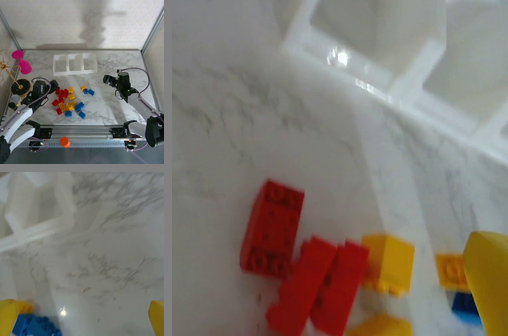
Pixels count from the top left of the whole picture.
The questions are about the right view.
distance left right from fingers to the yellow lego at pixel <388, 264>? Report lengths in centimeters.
It comes to 5.8 centimeters right.
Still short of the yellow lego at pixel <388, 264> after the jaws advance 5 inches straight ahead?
no
